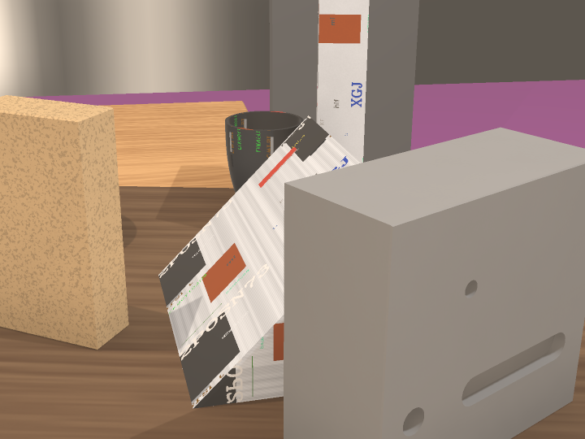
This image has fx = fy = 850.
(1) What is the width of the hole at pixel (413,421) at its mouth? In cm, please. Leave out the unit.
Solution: 1
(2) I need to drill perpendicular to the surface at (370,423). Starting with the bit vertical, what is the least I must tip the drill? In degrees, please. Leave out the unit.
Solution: 90
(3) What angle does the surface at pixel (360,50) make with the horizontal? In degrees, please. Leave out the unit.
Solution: 90
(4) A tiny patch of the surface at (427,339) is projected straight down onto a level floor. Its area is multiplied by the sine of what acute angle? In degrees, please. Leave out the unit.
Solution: 0
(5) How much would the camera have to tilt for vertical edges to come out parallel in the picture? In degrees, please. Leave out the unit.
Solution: 21
